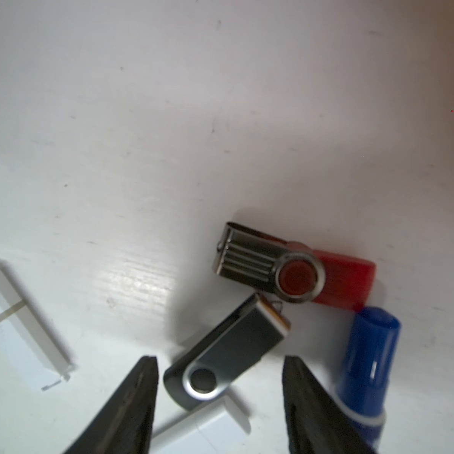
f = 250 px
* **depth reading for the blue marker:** 9.3 cm
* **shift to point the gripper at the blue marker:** Right: 5.5 cm, down: 0.1 cm
